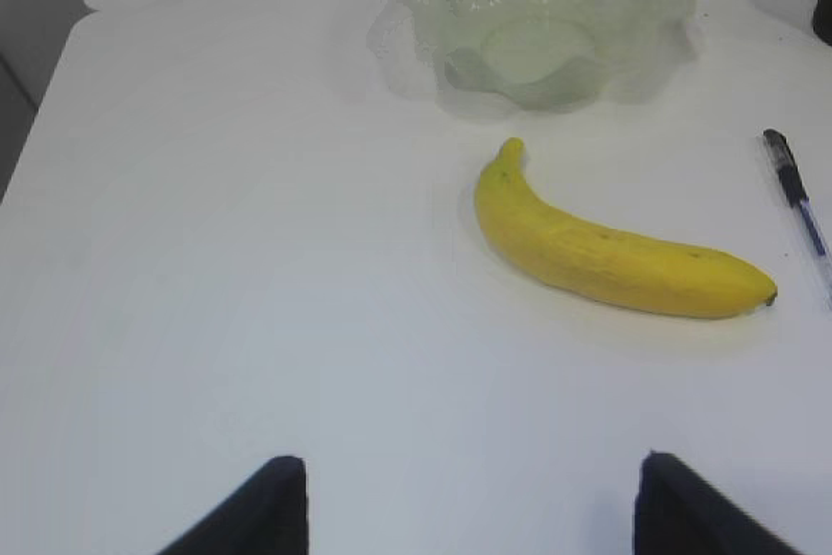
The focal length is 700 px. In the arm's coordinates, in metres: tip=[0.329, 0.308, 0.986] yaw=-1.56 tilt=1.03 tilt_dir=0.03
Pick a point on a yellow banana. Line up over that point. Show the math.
Yellow banana: at (613, 252)
Spot straight below the gripper: below the image
Offset right in the image ≈ 0.077 m
Offset up in the image ≈ 0.218 m
Image right, in the arm's axes = (cos(yaw), sin(yaw)) = (cos(-1.56), sin(-1.56)) = (0.011, -1.000)
Image up, in the arm's axes = (-sin(yaw), cos(yaw)) = (1.000, 0.011)
Move = offset right × image right + offset up × image up = 0.077 × (0.011, -1.000) + 0.218 × (1.000, 0.011) = (0.219, -0.075) m
New position = tip + move = (0.329, 0.308) + (0.219, -0.075) = (0.548, 0.233) m
Length of the move = √(0.219² + (-0.075)²) = 0.231 m
Lined up before moving (within 0.02 m)? 0.231 ≥ 0.02, so no
